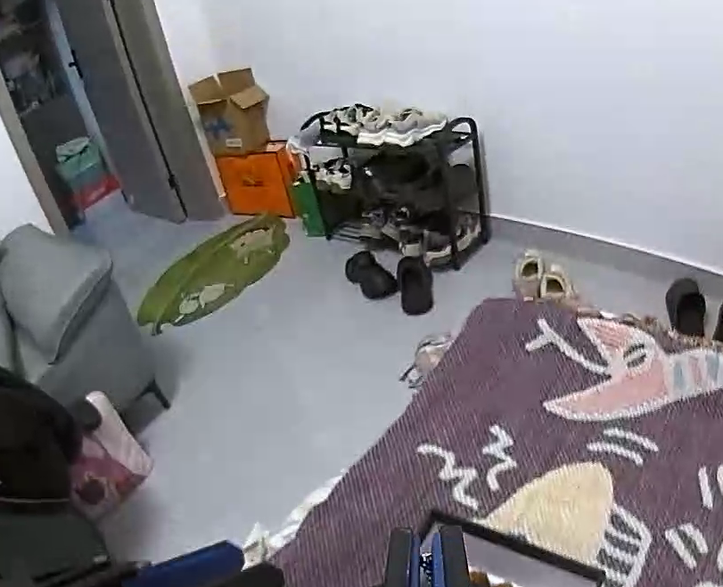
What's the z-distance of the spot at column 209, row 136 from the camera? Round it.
approximately 249 centimeters
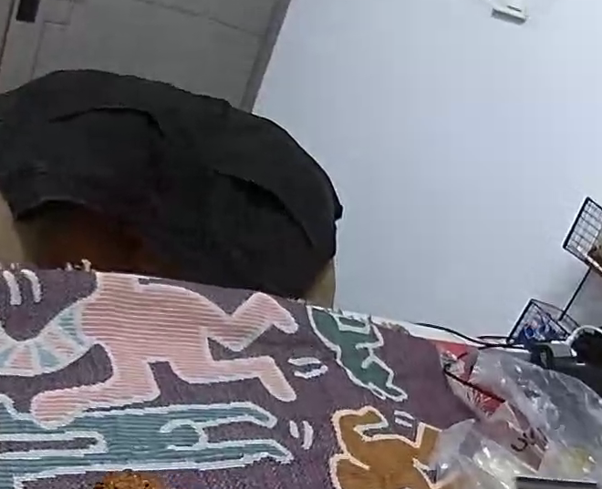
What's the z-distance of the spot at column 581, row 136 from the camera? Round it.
approximately 99 centimeters
